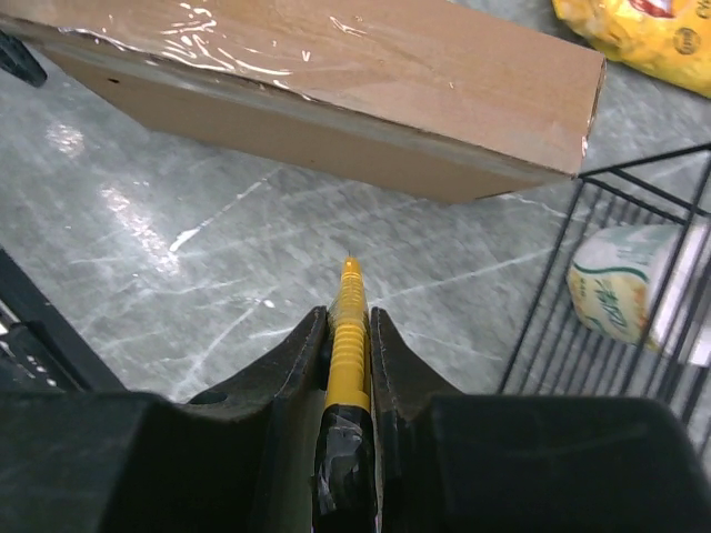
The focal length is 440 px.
- Keeping the yellow chip bag at (660, 38) fixed, does the gripper need to slide rightward to come in line with it?
- yes
- Compared with the box at (446, 102), which side is the yellow chip bag at (660, 38) on in the image, left or right?
- right
- Toward the yellow chip bag at (660, 38): does the box at (446, 102) go closer to the camera or farther from the camera?
- farther
